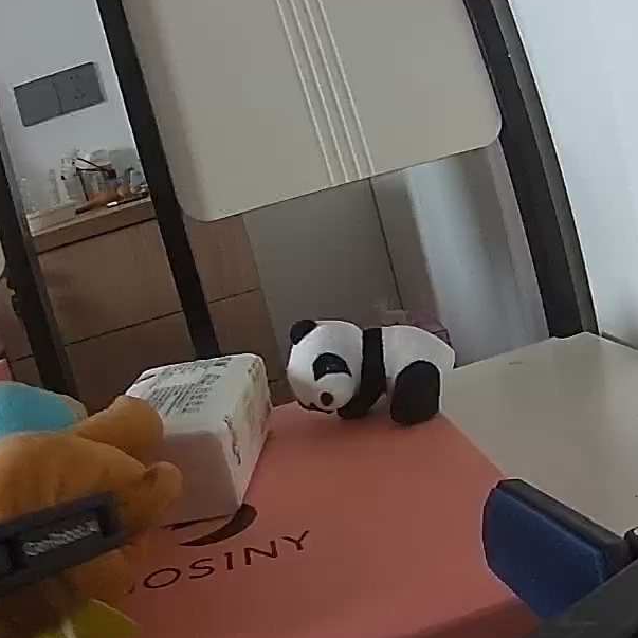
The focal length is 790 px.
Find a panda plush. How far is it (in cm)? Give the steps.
Pixel: (340, 368)
Edge pixels: (287, 363), (443, 378)
Span in the image = √((443 - 287)² + (378 - 363)²) = 157 px
Actual span ≈ 10.0 cm
Distance from the camera = focal length · actual span / span in the image = 790 · 10.0 / 157 = 50.3 cm
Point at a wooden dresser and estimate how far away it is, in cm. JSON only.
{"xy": [105, 263], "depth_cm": 114.2}
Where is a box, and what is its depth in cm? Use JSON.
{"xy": [211, 402], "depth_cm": 44.6}
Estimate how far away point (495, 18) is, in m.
0.652
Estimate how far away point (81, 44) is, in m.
1.499
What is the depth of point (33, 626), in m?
0.255
